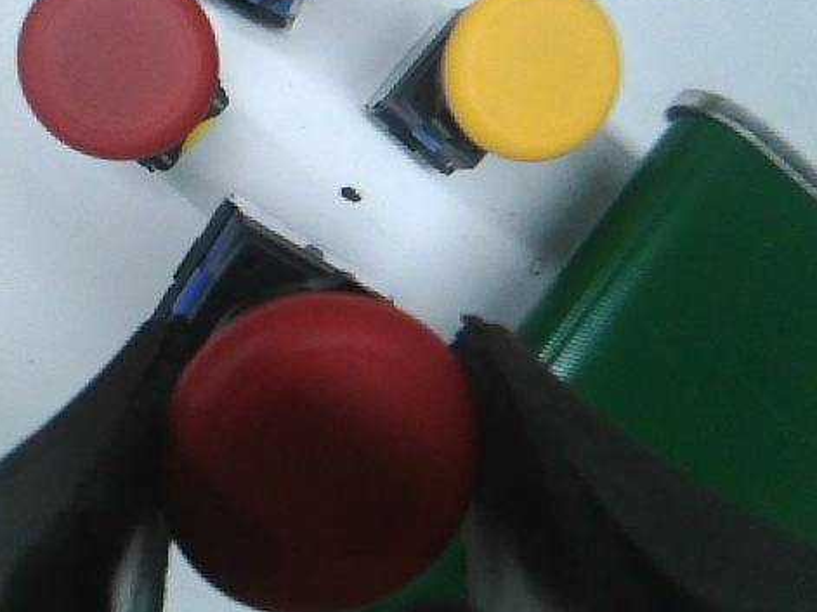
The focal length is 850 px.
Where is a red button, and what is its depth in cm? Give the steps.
Location: (117, 42)
Opposite edges: (19, 60), (217, 60)
Size in the image = 217 - 19 = 198 px
Physical size ~ 3.8 cm
Distance = focal length * physical size / size in the image = 850 * 3.8 / 198 = 16.3 cm
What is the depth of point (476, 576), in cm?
11.1
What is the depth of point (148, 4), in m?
0.165
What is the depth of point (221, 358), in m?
0.104
